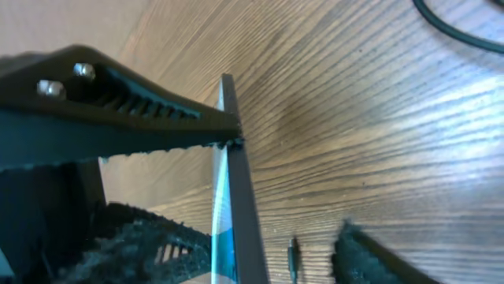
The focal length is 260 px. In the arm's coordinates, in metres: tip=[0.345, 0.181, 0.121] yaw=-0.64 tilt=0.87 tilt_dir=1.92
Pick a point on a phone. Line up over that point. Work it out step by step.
Phone: at (235, 206)
Spot straight below the gripper: (376, 189)
Error right in the image ≈ 0.008 m, ignoring height (the point only appears left of the landing spot because of the viewpoint)
Error up in the image ≈ 0.015 m, ignoring height (the point only appears below the landing spot because of the viewpoint)
Image right, in the arm's axes = (cos(yaw), sin(yaw)) = (cos(-0.64), sin(-0.64)) = (0.802, -0.597)
Image up, in the arm's axes = (-sin(yaw), cos(yaw)) = (0.597, 0.802)
Move = error right · image right + error up · image up = 0.008 · (0.802, -0.597) + 0.015 · (0.597, 0.802) = (0.015, 0.007) m
Goal = tip + move = (0.345, 0.181) + (0.015, 0.007) = (0.360, 0.188) m
Distance to move = √(0.015² + 0.007²) = 0.017 m
Lined up before moving (within 0.02 m)? 0.017 < 0.02, so yes
